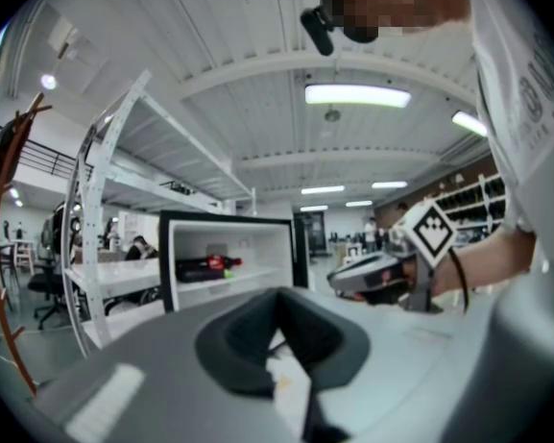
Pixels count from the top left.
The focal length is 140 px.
1. Tell me how far into the scene point (396, 139) sits, measured from the camera. Roughly is fine.
2.2 m
2. Tell me how far into the scene point (222, 165) sits, measured from the camera. Roughly is fine.
1.2 m
3. Tell me how far into the scene point (240, 112) sits, measured from the camera. Roughly is fine.
1.7 m
4. Tell me how far into the scene point (381, 206) sits, measured from the camera. Roughly is fine.
5.1 m
5. Tell me how far into the scene point (225, 154) sits, measured from the camera. Roughly is fine.
2.3 m
6. Tell me how far into the scene point (289, 178) sits, measured from the camera. Roughly is fine.
4.0 m
7. Please report the distance between the lens and point (263, 145). Roughly is fine.
2.5 m
